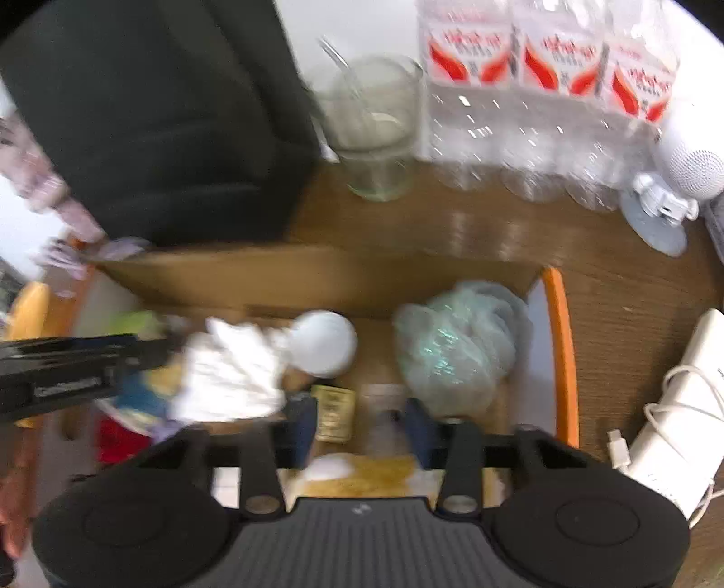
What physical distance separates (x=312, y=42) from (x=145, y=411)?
30.3cm

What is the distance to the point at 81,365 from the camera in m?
0.106

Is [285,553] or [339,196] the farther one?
[339,196]

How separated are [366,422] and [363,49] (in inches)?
11.01

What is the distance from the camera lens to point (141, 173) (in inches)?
8.63

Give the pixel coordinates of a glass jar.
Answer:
(376,131)

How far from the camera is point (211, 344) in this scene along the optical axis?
0.644 ft

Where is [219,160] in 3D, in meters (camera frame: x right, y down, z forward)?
(-0.099, -0.114, 0.198)

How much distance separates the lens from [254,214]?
24.6cm

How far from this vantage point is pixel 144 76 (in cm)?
13.1

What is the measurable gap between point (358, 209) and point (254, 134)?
11.1cm

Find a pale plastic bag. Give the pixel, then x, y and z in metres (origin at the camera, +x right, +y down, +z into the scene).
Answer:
[457,344], at (0.042, 0.008, 0.144)

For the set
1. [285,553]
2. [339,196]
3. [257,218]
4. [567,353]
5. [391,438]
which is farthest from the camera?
[339,196]

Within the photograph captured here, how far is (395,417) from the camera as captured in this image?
18.9 cm

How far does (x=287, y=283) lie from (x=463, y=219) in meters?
0.149

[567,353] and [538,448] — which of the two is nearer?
[538,448]

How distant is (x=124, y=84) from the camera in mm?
136

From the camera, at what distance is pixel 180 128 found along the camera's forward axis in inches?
6.77

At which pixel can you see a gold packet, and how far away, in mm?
[335, 414], 188 mm

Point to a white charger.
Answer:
[683,407]

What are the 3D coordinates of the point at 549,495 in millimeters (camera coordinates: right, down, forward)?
(37, 33, 53)
